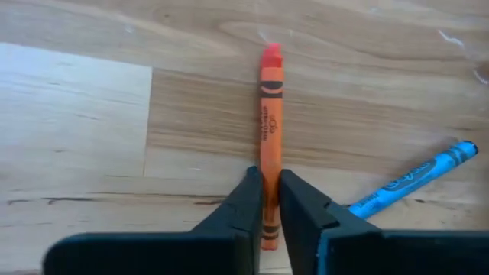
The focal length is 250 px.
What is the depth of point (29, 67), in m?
0.09
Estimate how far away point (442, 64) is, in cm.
11.2
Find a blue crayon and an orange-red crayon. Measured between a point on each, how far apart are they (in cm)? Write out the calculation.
Blue crayon: at (413, 179), depth ≈ 11.3 cm
Orange-red crayon: at (270, 114), depth ≈ 10.0 cm
Offset across the image ≈ 7.3 cm
Depth offset = 11.3 − 10.0 = 1.3 cm
Distance = √(offset across the image² + depth offset²) = √(7.3² + 1.3²) = 7.4 cm
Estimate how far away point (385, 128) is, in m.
0.11
